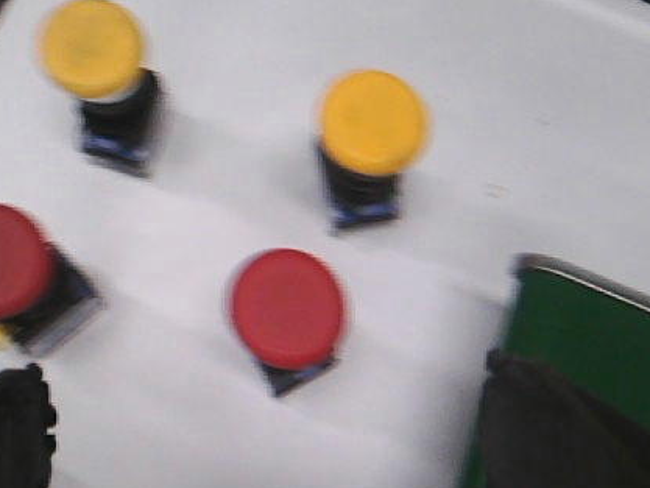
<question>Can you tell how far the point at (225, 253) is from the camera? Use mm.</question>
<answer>320 millimeters</answer>
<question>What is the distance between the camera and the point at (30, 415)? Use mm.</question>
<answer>101 millimeters</answer>
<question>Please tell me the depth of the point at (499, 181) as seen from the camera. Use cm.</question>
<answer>34.0 centimeters</answer>
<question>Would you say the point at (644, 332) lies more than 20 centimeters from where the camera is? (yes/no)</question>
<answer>yes</answer>
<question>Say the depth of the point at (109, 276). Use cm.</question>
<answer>31.2 centimeters</answer>
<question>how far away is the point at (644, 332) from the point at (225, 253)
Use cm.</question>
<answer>15.9 centimeters</answer>
